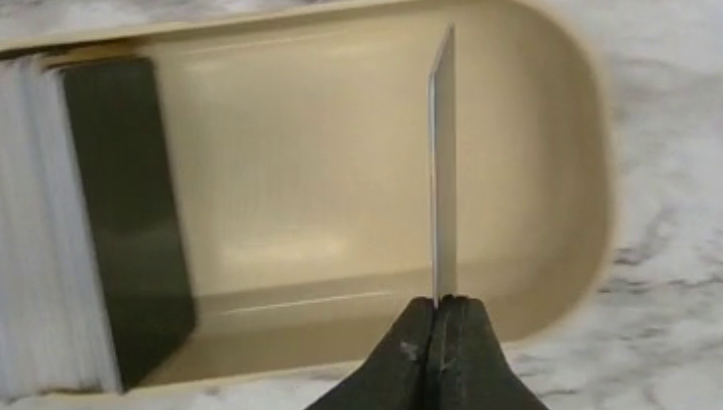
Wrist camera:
> What is the depth value of the surface at [277, 219]? (in cm) Use a full sentence.
The surface at [277, 219] has a depth from the camera of 28.3 cm.
> What distance is the surface at [498, 265] from the camera at? (in cm) Use a full sentence.
In this image, the depth of the surface at [498, 265] is roughly 28.0 cm.
> How far is the surface at [277, 275] from me, looking through this camera? (in cm) Use a full sentence.
Relative to the camera, the surface at [277, 275] sits at a depth of 28.6 cm.
> distance from camera to the surface at [309, 138]? (in cm) Tell me briefly.
The surface at [309, 138] sits 27.6 cm from the camera.
> how far away is the surface at [544, 146] from the camera in this shot
(in cm) Use a full sentence.
The z-distance from the camera to the surface at [544, 146] is 27.0 cm.
> Using depth, how far is the surface at [277, 275] from the surface at [277, 219]? (in cm) Use a full sentence.
The estimated distance from the surface at [277, 219] to the surface at [277, 275] is 1.8 cm.
> How far off is the surface at [604, 138] from the surface at [498, 265]? (in cm) Use a full sentence.
The actual distance between the surface at [498, 265] and the surface at [604, 138] is close to 5.5 cm.
> Depth to the surface at [604, 138], please. (in cm) Use a full sentence.
Along the camera's viewing axis, the surface at [604, 138] is 25.4 cm out.
